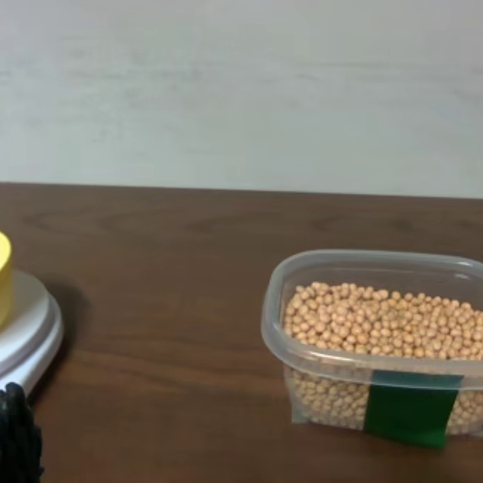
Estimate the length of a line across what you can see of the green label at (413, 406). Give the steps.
True size ≈ 4.6 cm
Opposite edges: (368, 398), (449, 413)
Size in pixels = √((449 - 368)² + (413 - 398)²) = 82 px
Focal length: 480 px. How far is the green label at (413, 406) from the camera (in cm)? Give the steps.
Depth = focal length × true size / size in pixels = 480 × 4.6 / 82 = 26.9 cm
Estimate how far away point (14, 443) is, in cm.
8.6
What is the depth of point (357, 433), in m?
0.299
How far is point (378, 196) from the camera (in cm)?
59.9
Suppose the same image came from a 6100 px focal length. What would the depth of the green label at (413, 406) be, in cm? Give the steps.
Depth = focal length × true size / size in pixels = 6100 × 4.6 / 82 = 342.2 cm
